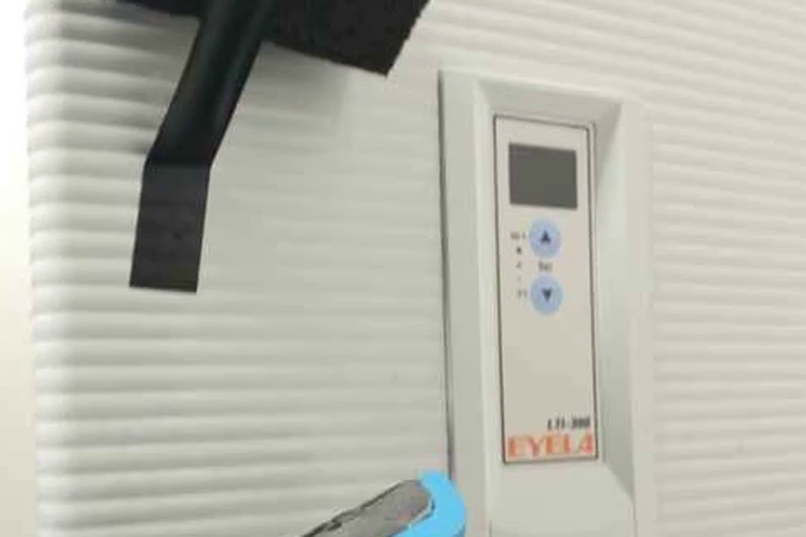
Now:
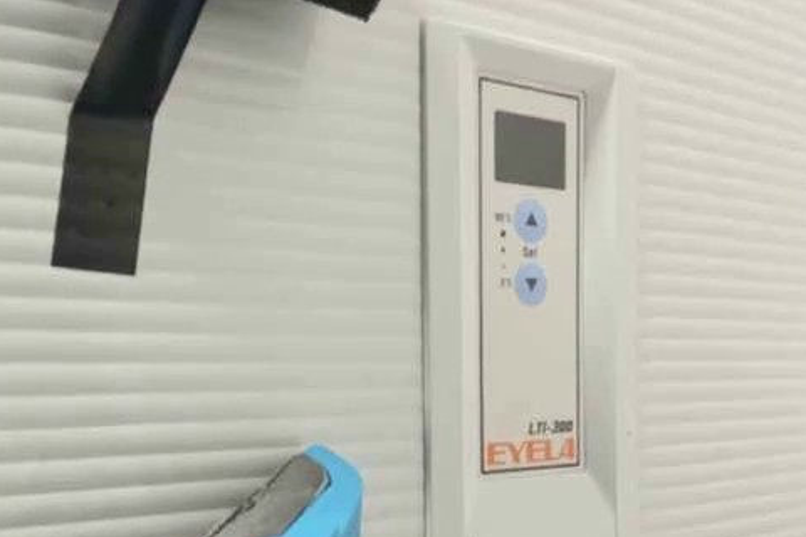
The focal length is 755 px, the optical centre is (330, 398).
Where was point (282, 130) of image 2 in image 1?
[319, 169]
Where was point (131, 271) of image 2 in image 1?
[194, 290]
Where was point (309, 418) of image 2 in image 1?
[345, 413]
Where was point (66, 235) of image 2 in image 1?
[141, 262]
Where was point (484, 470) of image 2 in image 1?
[505, 461]
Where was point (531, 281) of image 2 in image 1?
[547, 291]
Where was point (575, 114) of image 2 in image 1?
[584, 143]
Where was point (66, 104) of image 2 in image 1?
[141, 157]
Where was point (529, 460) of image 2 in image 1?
[549, 453]
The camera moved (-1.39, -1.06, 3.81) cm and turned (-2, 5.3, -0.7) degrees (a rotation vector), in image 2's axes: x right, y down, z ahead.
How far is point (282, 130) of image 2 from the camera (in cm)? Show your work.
In image 1: (319, 169)
Lens distortion: small
Without the rotation = (319, 169) rotated by (2, -5.3, 0.7) degrees = (251, 138)
Shift in x = 251 - 282 = -31 px
Pixels from centre = 251 - 330 = -79 px
Depth = (focal length * move right - pixels from centre * move ahead) / shift = (755 * (-1.39) - (-79) * 3.81) / (-31) = (-1049.45 - (-300.99)) / (-31) = -748.46 / (-31) = 24.1 cm
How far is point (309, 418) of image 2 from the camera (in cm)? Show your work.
In image 1: (345, 413)
Lens distortion: small
Without the rotation = (345, 413) rotated by (2, -5.3, 0.7) degrees = (275, 386)
Shift in x = 275 - 309 = -34 px
Pixels from centre = 275 - 330 = -55 px
Depth = (focal length * move right - pixels from centre * move ahead) / shift = (755 * (-1.39) - (-55) * 3.81) / (-34) = (-1049.45 - (-209.55)) / (-34) = -839.9 / (-34) = 24.7 cm
